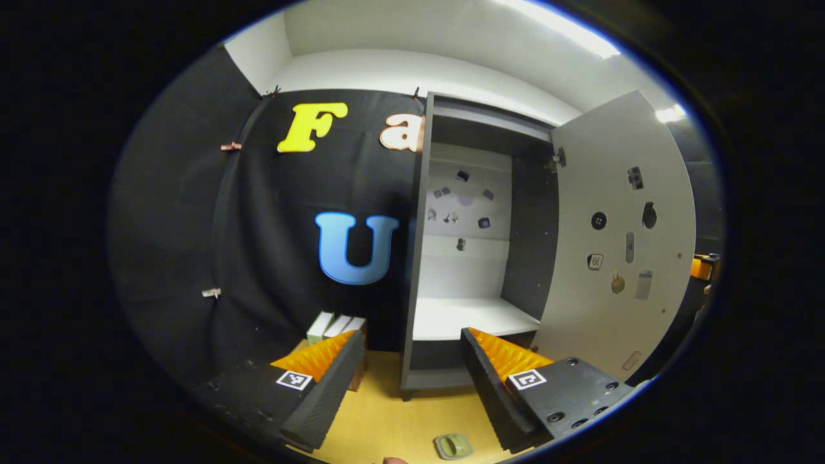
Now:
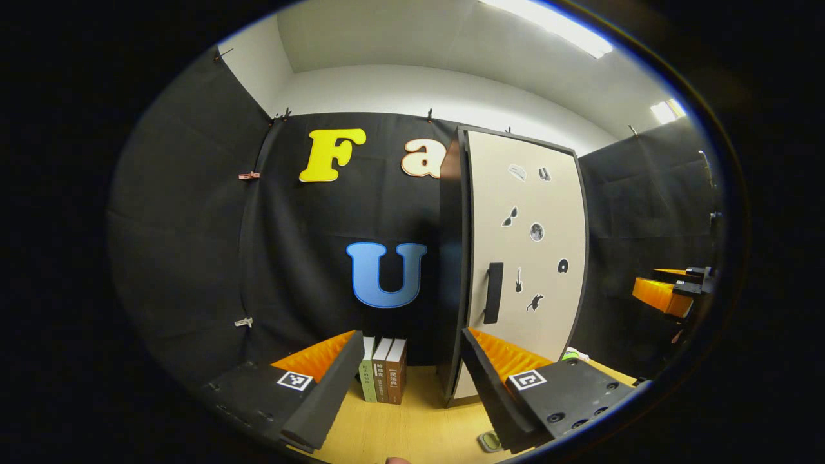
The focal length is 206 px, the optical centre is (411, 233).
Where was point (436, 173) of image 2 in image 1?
[414, 146]
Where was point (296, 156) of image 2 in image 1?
[277, 129]
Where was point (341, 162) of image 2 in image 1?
[320, 134]
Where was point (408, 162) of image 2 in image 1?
[388, 136]
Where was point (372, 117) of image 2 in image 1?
[357, 93]
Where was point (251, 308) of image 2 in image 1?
[219, 277]
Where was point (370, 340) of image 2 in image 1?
[327, 316]
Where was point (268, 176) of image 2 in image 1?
[249, 147]
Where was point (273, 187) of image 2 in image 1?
[252, 158]
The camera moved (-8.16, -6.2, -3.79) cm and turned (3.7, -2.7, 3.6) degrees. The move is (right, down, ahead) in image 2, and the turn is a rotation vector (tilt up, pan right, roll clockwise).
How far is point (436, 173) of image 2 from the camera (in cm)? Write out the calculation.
Same point in image 1: (414, 146)
Lens distortion: too large to triangulate
Depth by eye ~ 89.9 cm
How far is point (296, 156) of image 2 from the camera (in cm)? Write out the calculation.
Same point in image 1: (277, 129)
Lens distortion: too large to triangulate
Depth by eye ~ 80.8 cm
